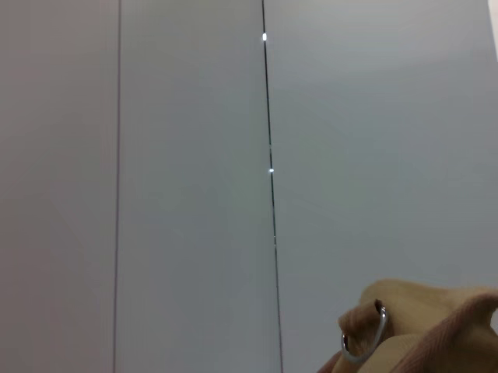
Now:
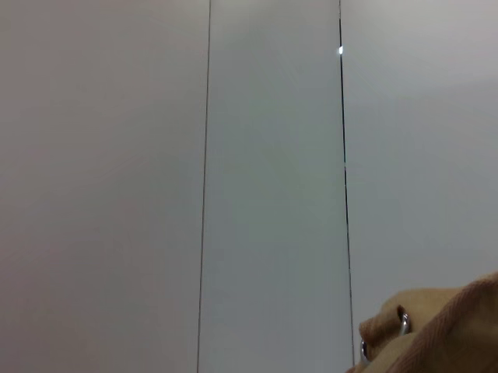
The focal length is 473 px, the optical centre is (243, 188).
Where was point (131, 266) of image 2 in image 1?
[31, 266]
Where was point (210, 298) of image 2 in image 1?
[127, 295]
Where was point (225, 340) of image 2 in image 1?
[144, 339]
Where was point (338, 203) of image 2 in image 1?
[264, 190]
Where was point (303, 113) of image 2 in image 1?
[226, 98]
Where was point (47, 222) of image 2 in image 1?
out of view
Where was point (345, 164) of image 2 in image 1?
[270, 147]
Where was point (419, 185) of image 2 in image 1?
[342, 170]
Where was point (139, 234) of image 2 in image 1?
[41, 230]
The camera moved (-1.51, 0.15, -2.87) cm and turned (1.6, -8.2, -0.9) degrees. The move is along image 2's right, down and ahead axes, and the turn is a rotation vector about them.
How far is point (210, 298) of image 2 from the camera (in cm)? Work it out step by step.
Match in image 1: (127, 295)
Lens distortion: small
Corrected for the turn = (127, 295) rotated by (-1.6, 8.2, 0.9) degrees = (195, 305)
Shift in x = 195 - 210 = -15 px
Pixels from centre = 195 - 243 = -48 px
Depth = (focal length · move right - pixels from centre · move ahead) / shift = (473 · (-1.51) - (-48) · (-2.87)) / (-15) = (-714.23 - 137.76) / (-15) = -851.99 / (-15) = 56.8 cm
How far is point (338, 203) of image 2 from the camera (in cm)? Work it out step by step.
Match in image 1: (264, 190)
Lens distortion: small
Corrected for the turn = (264, 190) rotated by (-1.6, 8.2, 0.9) degrees = (333, 204)
Shift in x = 333 - 338 = -5 px, too small to triangulate
Estimated depth ≈ 90.1 cm
